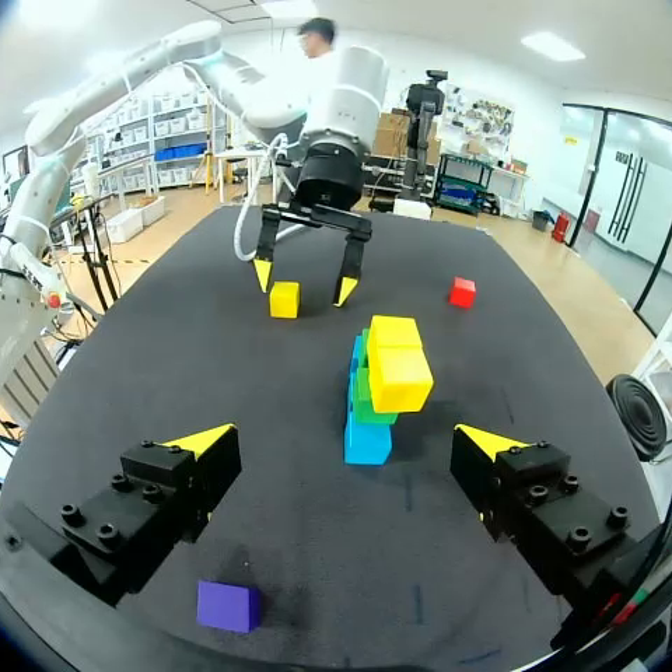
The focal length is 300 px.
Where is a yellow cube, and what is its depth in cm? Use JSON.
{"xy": [286, 293], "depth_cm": 32.3}
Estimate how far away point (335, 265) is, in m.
0.44
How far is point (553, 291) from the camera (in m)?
2.19
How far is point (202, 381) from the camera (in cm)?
24.7
